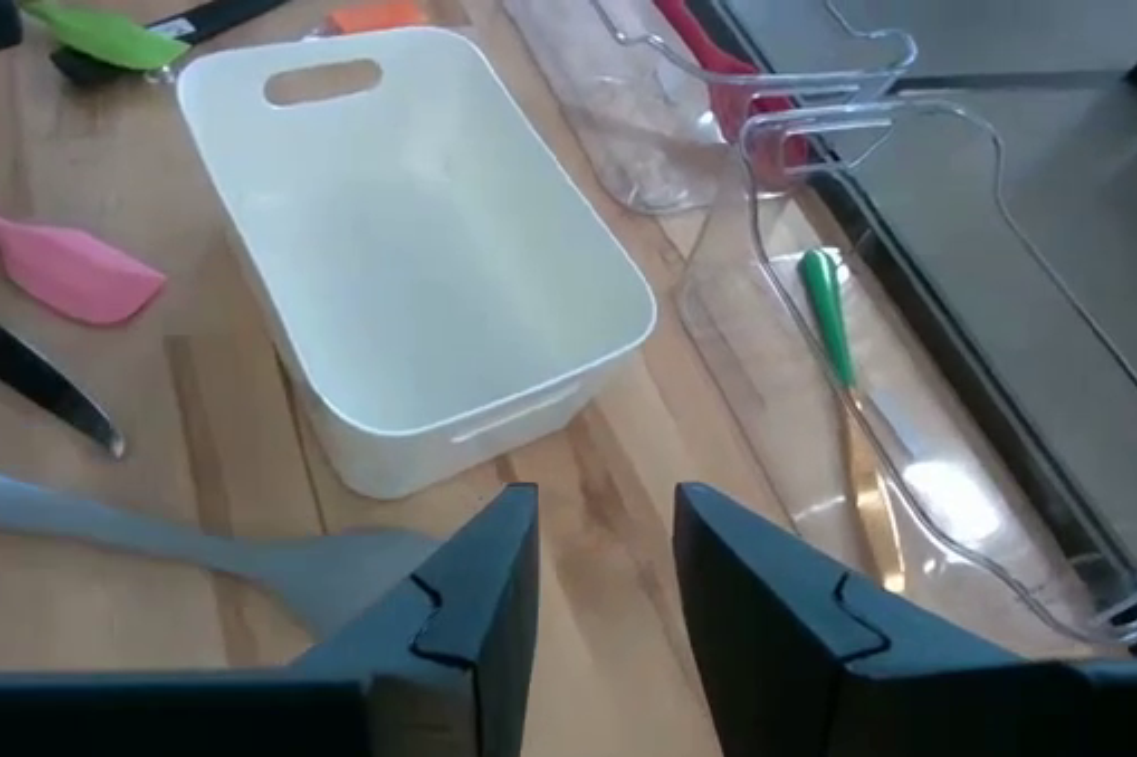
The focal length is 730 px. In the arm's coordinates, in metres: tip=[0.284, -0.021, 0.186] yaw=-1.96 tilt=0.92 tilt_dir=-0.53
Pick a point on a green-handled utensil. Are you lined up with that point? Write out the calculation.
Green-handled utensil: pixel (816, 264)
Spot straight below the gripper: (481, 713)
Gap right in the picture ≈ 0.188 m
Gap up in the picture ≈ 0.258 m
Picture right, in the arm's axes = (cos(yaw), sin(yaw)) = (cos(-1.96), sin(-1.96)) = (-0.379, -0.925)
Picture up, in the arm's axes = (-sin(yaw), cos(yaw)) = (0.925, -0.379)
Move = gap right × picture right + gap up × picture up = 0.188 × (-0.379, -0.925) + 0.258 × (0.925, -0.379) = (0.167, -0.272) m
Target = tip + move = (0.284, -0.021) + (0.167, -0.272) = (0.451, -0.293) m
Distance to move = √(0.167² + (-0.272)²) = 0.319 m
Lined up (within 0.02 m)? 0.319 ≥ 0.02, so no
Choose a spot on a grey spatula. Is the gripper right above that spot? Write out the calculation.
Grey spatula: pixel (329, 572)
Spot straight below the gripper: (481, 713)
Gap right in the picture ≈ -0.064 m
Gap up in the picture ≈ 0.050 m
Picture right, in the arm's axes = (cos(yaw), sin(yaw)) = (cos(-1.96), sin(-1.96)) = (-0.379, -0.925)
Picture up, in the arm's axes = (-sin(yaw), cos(yaw)) = (0.925, -0.379)
Move = gap right × picture right + gap up × picture up = -0.064 × (-0.379, -0.925) + 0.050 × (0.925, -0.379) = (0.071, 0.040) m
Target = tip + move = (0.284, -0.021) + (0.071, 0.040) = (0.355, 0.019) m
Distance to move = √(0.071² + 0.040²) = 0.081 m
Lined up (within 0.02 m)? 0.081 ≥ 0.02, so no
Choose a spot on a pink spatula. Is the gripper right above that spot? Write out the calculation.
Pink spatula: pixel (68, 269)
Spot straight below the gripper: (481, 713)
Gap right in the picture ≈ -0.196 m
Gap up in the picture ≈ 0.173 m
Picture right, in the arm's axes = (cos(yaw), sin(yaw)) = (cos(-1.96), sin(-1.96)) = (-0.379, -0.925)
Picture up, in the arm's axes = (-sin(yaw), cos(yaw)) = (0.925, -0.379)
Move = gap right × picture right + gap up × picture up = -0.196 × (-0.379, -0.925) + 0.173 × (0.925, -0.379) = (0.234, 0.116) m
Target = tip + move = (0.284, -0.021) + (0.234, 0.116) = (0.518, 0.095) m
Distance to move = √(0.234² + 0.116²) = 0.261 m
Lined up (within 0.02 m)? 0.261 ≥ 0.02, so no
